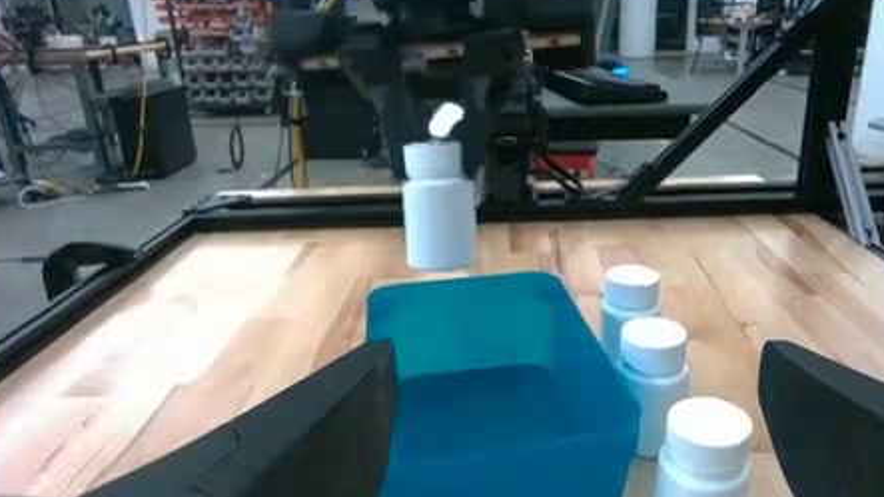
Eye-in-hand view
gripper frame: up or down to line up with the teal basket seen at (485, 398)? It's down.
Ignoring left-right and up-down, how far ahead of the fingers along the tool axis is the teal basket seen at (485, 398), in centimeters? Estimated 28.3 cm.
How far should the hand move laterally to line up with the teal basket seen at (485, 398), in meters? Should be 0.036 m left.
